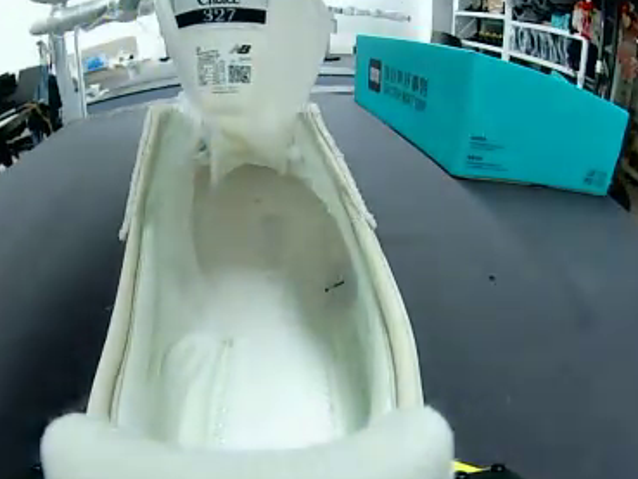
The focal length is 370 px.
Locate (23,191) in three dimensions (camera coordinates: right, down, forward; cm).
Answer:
(-38.4, -8.9, 36.6)

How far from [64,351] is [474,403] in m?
0.22

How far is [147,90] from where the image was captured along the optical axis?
1.05m

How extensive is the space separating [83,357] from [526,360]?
24.2cm

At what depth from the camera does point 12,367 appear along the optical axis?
14.2 cm

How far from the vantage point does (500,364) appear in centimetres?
16.8

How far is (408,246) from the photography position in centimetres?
25.3

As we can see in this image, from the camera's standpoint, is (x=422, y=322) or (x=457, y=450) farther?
(x=422, y=322)

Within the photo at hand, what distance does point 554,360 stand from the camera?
0.558ft

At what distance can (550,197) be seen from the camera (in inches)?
14.54

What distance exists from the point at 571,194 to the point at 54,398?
554mm

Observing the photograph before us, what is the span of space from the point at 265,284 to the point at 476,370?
4.56 inches

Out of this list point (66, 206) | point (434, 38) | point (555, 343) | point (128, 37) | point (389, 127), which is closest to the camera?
point (555, 343)

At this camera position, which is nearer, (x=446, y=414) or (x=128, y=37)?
(x=446, y=414)

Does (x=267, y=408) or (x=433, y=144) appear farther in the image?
(x=433, y=144)

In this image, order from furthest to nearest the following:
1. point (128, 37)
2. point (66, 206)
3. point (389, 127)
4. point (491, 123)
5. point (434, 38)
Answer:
point (434, 38) → point (128, 37) → point (389, 127) → point (491, 123) → point (66, 206)

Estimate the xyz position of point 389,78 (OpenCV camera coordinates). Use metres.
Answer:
(0.108, -0.240, 0.495)

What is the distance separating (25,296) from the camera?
0.634 ft

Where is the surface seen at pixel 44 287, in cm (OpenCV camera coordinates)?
(-19.3, 2.5, 20.2)

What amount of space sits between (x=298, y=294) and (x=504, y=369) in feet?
0.38

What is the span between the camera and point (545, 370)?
6.45 inches

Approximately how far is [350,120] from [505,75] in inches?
10.70

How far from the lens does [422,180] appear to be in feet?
1.17
